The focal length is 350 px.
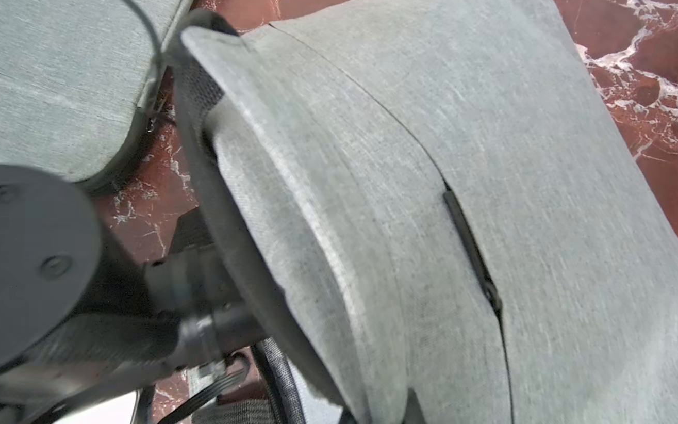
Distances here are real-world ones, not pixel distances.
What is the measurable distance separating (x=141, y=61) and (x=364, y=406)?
0.310 meters

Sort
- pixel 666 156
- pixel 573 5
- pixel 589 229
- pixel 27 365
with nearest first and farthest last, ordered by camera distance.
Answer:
1. pixel 27 365
2. pixel 589 229
3. pixel 666 156
4. pixel 573 5

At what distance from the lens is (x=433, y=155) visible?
13.5cm

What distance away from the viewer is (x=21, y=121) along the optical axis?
28.9cm

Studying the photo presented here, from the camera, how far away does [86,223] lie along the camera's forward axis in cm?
11.6

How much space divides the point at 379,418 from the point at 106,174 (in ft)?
0.919

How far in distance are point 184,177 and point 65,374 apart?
8.30 inches

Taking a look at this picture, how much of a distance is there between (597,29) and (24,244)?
41.8 centimetres

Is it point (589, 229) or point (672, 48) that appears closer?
point (589, 229)

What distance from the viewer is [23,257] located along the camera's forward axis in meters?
0.108

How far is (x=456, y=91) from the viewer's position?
0.152 m

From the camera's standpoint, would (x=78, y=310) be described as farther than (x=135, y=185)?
No

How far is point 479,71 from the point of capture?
0.162 meters

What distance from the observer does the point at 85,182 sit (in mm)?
279

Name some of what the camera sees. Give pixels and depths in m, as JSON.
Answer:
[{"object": "laptop bag", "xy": [535, 225], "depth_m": 0.140}]

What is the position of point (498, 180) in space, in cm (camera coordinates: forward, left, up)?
(14.1, -6.8, 1.3)

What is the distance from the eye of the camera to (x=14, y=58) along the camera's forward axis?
11.80 inches

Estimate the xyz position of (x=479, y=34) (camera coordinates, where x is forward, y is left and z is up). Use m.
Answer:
(0.172, -0.074, 0.086)
